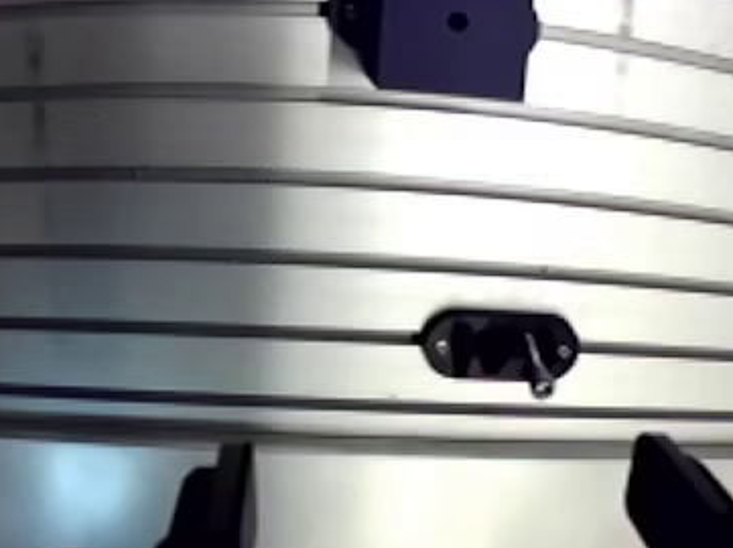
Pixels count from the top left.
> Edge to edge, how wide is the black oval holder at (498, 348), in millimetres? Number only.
46
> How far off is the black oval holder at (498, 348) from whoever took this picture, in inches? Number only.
19.0
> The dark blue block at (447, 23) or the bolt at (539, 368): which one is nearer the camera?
dark blue block
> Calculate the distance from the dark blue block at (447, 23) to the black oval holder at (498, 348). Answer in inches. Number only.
8.4
